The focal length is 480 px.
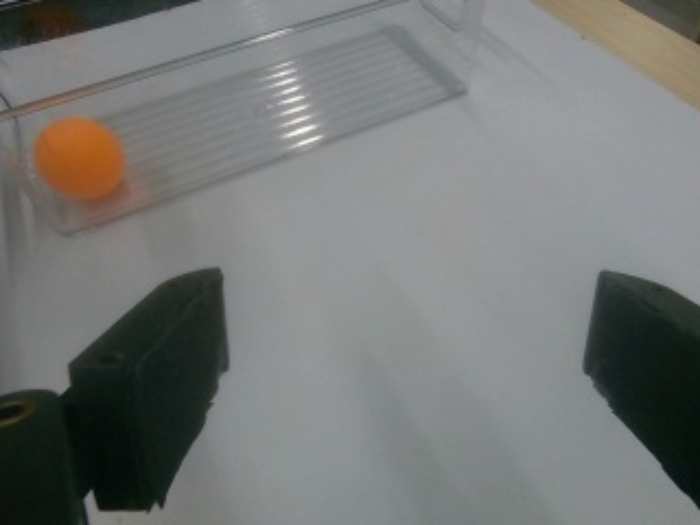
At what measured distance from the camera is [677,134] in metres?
0.27

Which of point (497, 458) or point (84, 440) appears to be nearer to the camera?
point (84, 440)

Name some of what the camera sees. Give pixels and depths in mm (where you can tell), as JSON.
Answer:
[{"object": "small orange ball", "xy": [79, 158], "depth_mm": 228}, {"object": "long clear plastic ribbed tray", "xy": [228, 88]}]

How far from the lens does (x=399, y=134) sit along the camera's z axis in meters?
0.28

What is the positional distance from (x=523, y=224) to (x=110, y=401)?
0.707ft

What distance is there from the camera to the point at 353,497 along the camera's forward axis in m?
0.17

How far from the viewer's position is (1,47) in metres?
0.25

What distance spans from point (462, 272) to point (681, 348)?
152 mm

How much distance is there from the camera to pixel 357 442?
182 mm

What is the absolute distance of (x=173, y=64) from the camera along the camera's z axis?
8.08 inches

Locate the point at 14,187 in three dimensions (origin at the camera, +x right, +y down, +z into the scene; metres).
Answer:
(-0.188, -0.042, 0.270)

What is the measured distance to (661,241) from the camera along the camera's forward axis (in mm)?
229

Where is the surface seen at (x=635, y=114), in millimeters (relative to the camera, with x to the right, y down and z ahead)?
(174, -90, 283)

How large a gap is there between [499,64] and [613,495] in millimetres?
265

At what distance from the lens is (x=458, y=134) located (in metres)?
0.28

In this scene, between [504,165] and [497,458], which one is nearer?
[497,458]

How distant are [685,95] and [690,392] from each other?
33.8 cm

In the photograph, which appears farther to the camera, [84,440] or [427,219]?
[427,219]
